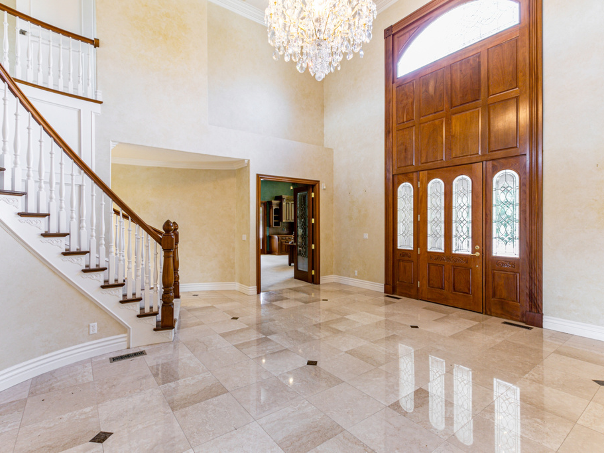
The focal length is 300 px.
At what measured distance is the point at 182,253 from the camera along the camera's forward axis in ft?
20.8

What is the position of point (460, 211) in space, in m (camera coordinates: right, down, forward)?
(2.68, -0.26, 5.14)

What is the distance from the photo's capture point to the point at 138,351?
337 cm

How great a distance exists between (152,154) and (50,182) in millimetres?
2564

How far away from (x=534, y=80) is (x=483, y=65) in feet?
2.65

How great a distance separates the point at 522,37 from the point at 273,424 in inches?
228

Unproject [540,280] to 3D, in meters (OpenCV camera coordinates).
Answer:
(3.31, 0.76, 4.25)

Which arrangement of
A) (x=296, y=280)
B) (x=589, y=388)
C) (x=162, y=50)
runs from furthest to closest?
(x=296, y=280) → (x=162, y=50) → (x=589, y=388)

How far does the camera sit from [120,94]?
454 cm

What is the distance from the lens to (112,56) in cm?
449

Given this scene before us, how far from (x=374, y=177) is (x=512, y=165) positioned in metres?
2.47

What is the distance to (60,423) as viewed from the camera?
2.14 metres

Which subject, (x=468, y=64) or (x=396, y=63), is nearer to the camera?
(x=468, y=64)

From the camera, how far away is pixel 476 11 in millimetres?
4972

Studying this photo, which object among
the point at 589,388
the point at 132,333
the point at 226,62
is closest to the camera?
the point at 589,388

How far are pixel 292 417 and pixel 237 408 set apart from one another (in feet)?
1.46

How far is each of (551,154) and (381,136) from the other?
9.40 feet

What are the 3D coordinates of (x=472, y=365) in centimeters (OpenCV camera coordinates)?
(174, 143, 311)

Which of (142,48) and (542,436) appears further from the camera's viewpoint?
(142,48)

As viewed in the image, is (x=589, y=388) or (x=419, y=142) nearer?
(x=589, y=388)

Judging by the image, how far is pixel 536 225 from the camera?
4265 millimetres

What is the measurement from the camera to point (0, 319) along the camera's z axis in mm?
2551

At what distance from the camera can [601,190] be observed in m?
3.79
